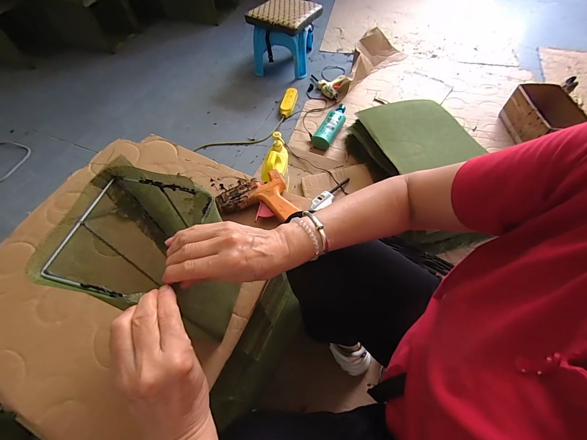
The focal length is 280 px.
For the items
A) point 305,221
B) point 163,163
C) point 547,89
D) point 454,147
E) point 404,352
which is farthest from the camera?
point 547,89

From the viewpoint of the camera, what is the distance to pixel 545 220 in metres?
0.229

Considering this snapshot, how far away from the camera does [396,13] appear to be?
1811 millimetres

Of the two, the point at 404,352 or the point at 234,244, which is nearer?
the point at 234,244

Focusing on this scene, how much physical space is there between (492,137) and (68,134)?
1.928 metres

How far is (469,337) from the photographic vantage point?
0.261 m

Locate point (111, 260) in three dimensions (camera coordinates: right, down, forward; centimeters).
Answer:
(-39.0, 8.6, 59.0)

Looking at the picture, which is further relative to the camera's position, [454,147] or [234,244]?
[454,147]

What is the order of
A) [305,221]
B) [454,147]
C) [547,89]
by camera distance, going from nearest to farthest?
1. [305,221]
2. [454,147]
3. [547,89]

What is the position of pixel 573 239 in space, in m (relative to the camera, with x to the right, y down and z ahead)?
(0.211, 0.015, 0.208)

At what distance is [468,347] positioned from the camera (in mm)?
257

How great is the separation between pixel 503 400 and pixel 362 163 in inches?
37.50

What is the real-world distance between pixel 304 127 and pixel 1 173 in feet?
4.310

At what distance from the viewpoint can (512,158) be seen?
0.266m

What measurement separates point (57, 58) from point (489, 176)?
2.274 metres

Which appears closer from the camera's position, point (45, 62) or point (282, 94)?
point (282, 94)

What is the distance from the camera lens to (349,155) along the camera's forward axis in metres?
1.137

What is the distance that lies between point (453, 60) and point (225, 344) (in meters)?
1.787

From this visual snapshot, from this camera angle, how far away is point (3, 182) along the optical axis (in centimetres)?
114.7

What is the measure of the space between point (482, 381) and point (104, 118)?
169.9 centimetres

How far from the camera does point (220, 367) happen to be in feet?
1.492

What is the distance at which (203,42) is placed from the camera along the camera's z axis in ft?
5.506

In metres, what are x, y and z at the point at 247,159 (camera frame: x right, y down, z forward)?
(-0.194, -0.257, 1.171)
